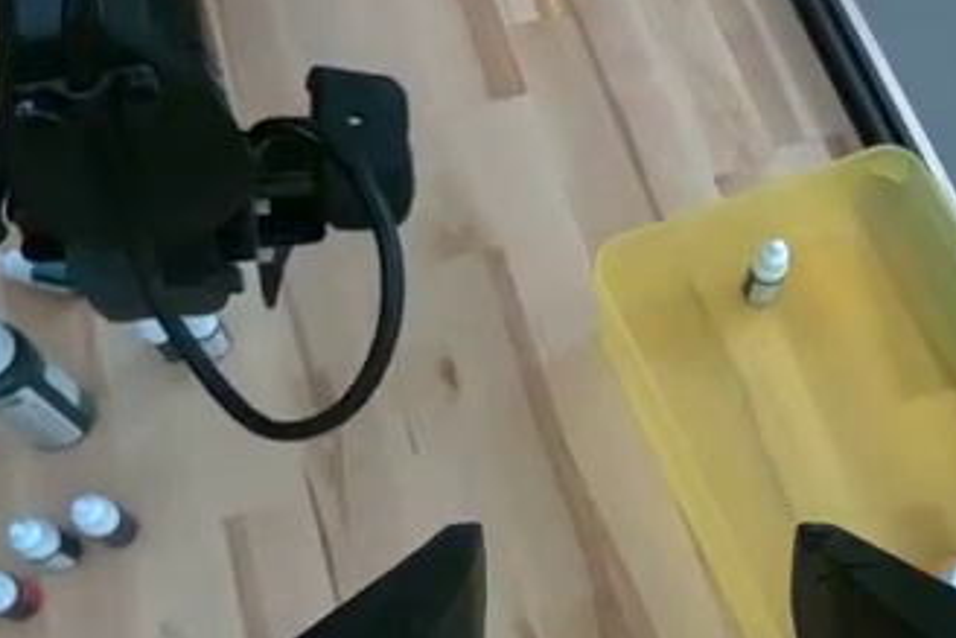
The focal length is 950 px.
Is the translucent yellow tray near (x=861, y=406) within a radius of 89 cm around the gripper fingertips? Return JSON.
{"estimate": true}
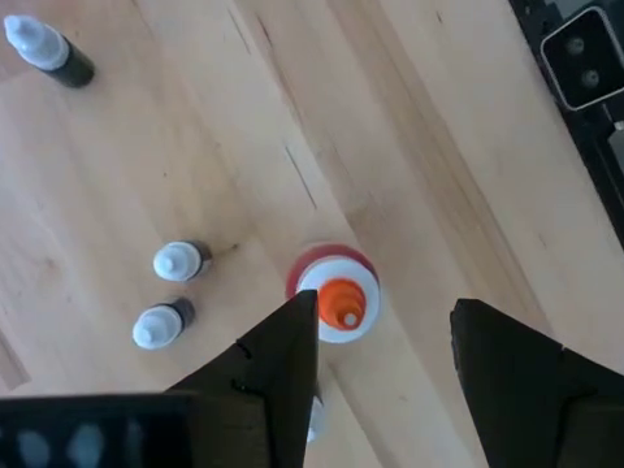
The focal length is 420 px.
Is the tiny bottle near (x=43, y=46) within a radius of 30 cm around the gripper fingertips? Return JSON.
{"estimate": true}
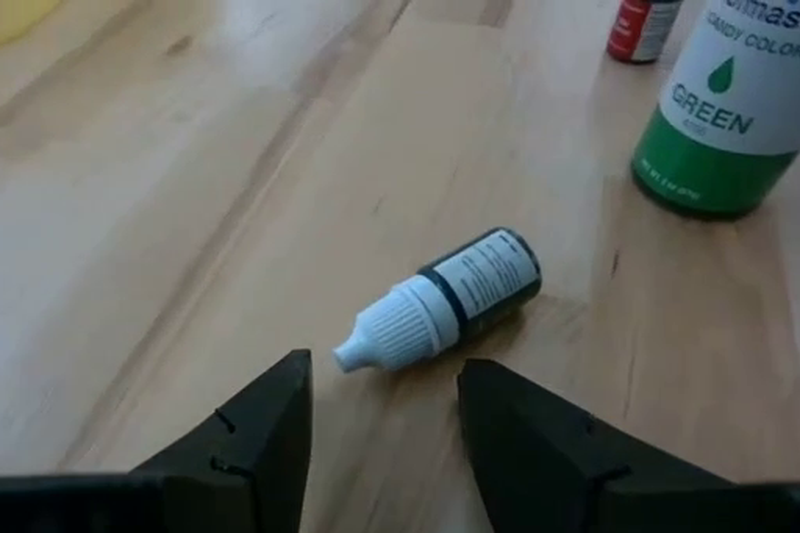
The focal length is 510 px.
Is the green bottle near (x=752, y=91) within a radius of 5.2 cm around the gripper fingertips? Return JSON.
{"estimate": false}
